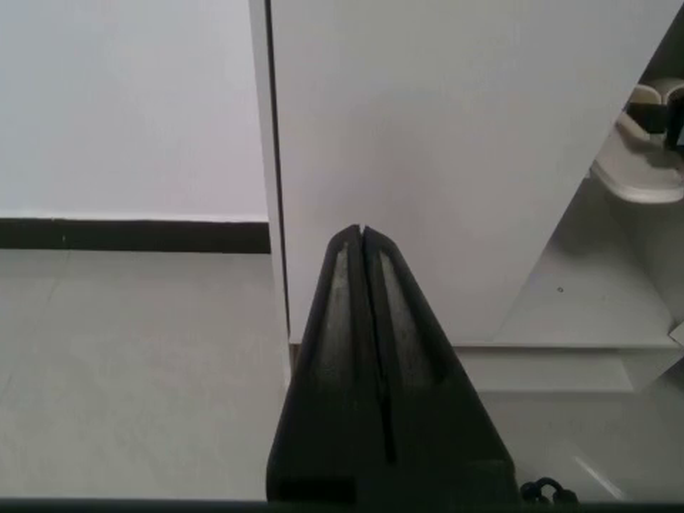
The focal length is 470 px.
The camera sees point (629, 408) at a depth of 24.8 inches.
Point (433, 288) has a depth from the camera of 16.9 inches.
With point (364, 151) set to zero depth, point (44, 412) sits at 9.9 inches.
